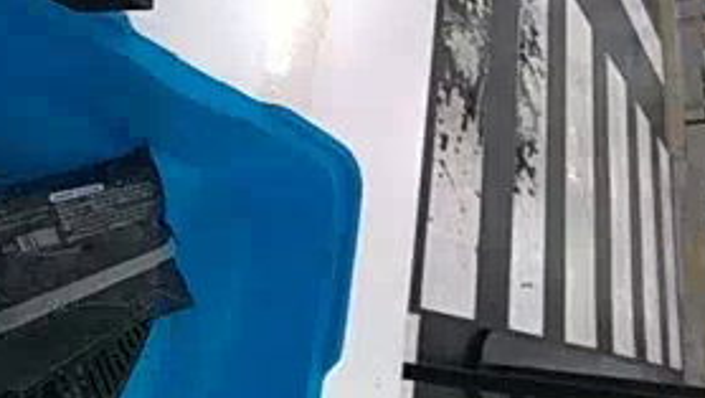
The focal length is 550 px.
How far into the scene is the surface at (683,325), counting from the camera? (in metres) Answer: 5.76 meters
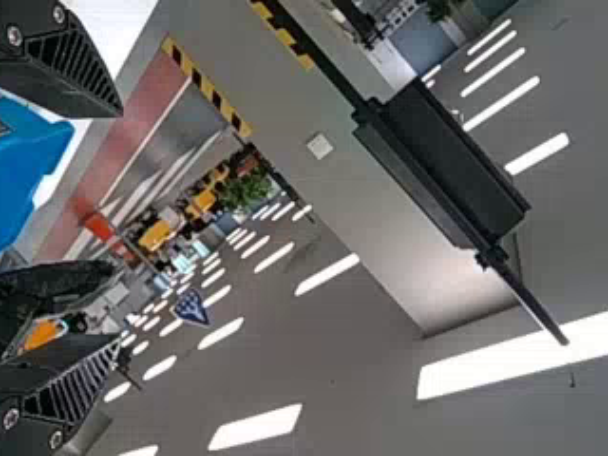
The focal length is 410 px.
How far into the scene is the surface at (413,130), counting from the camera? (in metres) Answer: 1.63 meters
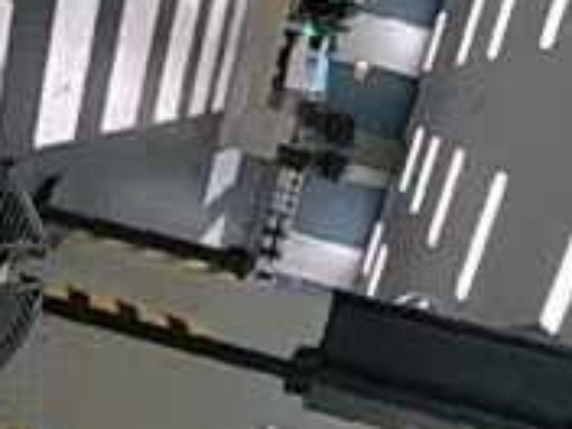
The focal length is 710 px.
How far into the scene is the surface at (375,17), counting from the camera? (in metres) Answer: 13.58 meters
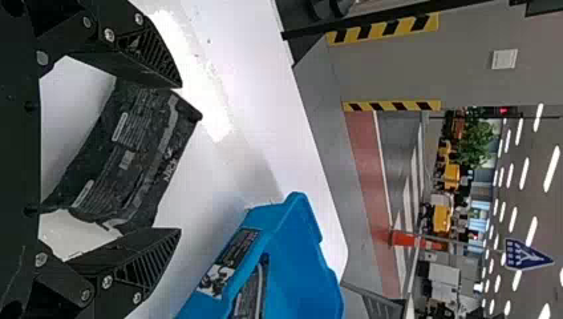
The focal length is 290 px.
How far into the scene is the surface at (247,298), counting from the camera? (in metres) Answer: 0.35 meters
